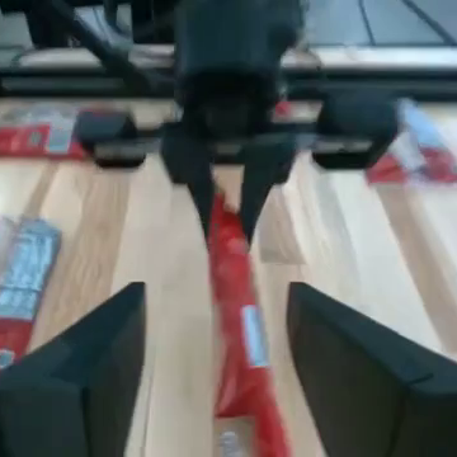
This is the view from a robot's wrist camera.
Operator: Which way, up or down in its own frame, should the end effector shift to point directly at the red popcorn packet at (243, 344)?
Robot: Down.
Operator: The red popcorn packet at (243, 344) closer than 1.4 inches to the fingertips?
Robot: No.
